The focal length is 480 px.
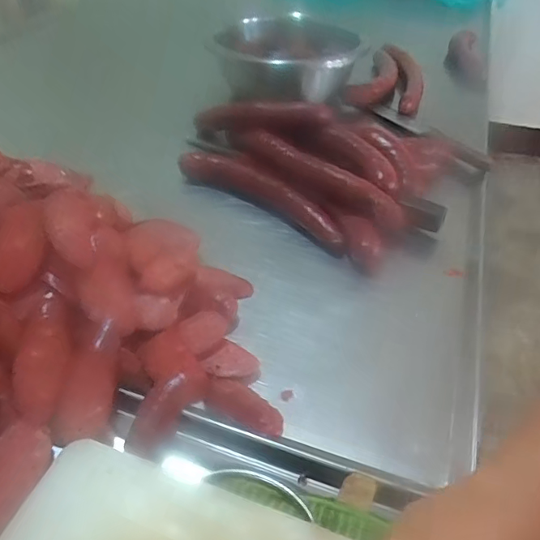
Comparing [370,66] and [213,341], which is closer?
[213,341]

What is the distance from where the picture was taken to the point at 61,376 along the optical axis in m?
0.40

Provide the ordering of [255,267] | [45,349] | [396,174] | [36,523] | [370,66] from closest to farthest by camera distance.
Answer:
[36,523] → [45,349] → [255,267] → [396,174] → [370,66]

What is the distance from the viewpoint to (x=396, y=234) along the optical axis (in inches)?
22.33

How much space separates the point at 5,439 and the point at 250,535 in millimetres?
197

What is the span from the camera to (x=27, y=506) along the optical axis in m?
0.34

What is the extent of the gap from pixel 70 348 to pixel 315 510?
0.23 metres

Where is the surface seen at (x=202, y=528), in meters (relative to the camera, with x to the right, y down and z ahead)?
(-0.046, 0.176, 0.330)

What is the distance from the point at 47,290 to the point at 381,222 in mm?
365

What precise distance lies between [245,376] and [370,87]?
65.6cm

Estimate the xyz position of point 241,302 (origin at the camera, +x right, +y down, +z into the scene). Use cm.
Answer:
(-3.0, 3.4, 49.8)

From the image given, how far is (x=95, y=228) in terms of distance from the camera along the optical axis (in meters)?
0.47

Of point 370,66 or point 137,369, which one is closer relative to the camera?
point 137,369

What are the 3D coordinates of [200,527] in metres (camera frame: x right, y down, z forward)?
(-0.047, 0.175, 0.330)

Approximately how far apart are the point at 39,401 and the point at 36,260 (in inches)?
4.70

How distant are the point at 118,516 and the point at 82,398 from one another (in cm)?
10.1

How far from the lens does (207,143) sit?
74.2 centimetres

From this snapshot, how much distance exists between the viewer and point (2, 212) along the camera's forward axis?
0.42m

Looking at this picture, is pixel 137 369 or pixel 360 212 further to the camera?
pixel 360 212

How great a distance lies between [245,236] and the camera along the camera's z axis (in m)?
0.58

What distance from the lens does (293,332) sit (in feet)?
1.59

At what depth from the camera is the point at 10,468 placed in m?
0.36

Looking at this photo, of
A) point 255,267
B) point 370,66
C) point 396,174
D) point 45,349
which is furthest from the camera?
point 370,66
